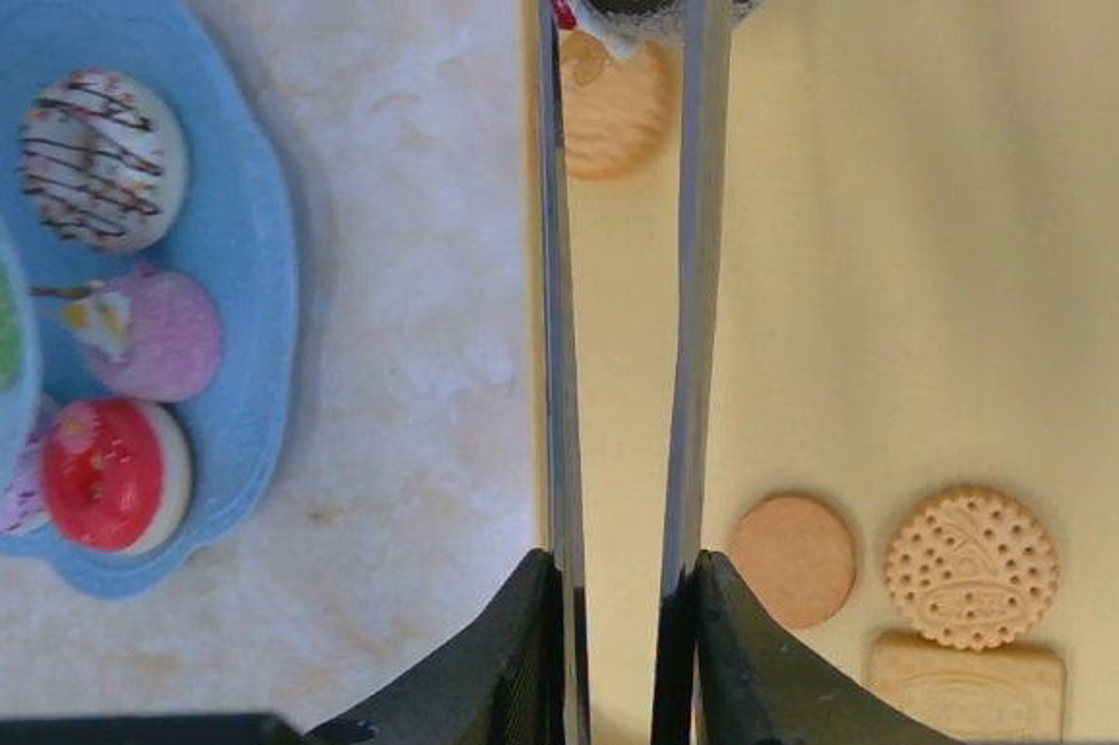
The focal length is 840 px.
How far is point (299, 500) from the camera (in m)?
0.350
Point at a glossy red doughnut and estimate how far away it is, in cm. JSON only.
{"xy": [113, 475], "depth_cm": 33.4}
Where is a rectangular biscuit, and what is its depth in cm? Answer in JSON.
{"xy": [968, 685], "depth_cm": 25.3}
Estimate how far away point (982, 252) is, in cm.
24.7
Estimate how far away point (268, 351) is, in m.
0.332
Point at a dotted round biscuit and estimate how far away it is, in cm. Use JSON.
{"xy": [972, 567], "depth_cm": 24.7}
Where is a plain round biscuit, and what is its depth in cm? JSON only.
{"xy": [792, 560], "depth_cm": 27.1}
